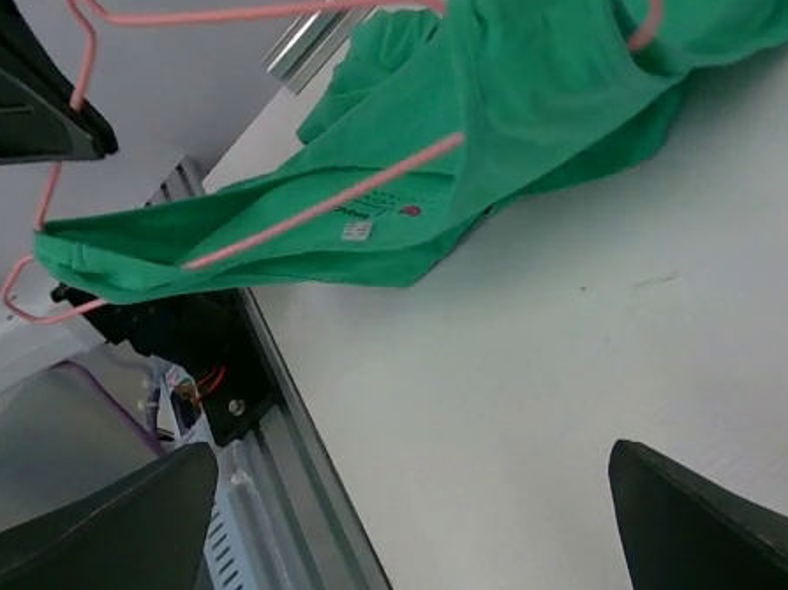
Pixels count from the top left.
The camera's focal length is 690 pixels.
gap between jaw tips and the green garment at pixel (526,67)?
7.7 in.

